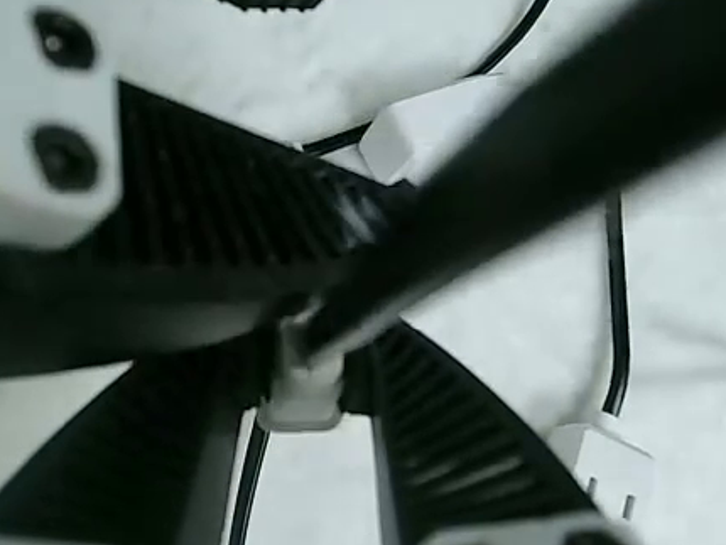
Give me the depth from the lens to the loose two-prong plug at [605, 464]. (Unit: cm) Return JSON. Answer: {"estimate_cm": 22.8}
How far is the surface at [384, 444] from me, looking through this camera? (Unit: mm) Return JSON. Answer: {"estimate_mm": 102}
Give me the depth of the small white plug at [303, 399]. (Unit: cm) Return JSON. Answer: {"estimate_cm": 12.3}
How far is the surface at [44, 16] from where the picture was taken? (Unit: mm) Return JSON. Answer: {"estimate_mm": 63}
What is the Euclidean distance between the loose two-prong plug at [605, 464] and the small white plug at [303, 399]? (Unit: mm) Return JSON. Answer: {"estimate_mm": 135}
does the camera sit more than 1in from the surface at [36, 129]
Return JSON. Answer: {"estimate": true}
